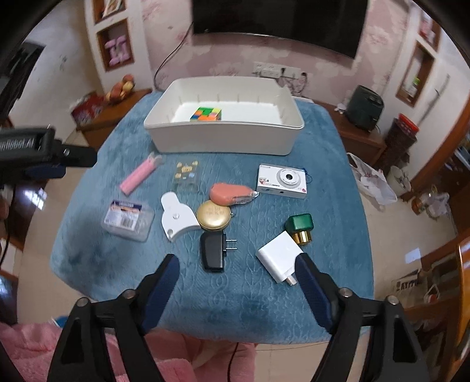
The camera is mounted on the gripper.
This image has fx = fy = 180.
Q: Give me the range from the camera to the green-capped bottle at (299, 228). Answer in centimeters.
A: 25.1
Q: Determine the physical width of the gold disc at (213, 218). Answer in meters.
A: 0.054
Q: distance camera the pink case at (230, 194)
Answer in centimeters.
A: 28.6
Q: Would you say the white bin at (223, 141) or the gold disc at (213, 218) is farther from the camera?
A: white bin
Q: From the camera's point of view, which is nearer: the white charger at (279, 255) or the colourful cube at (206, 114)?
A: white charger
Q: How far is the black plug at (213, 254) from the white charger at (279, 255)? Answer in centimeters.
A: 9.0
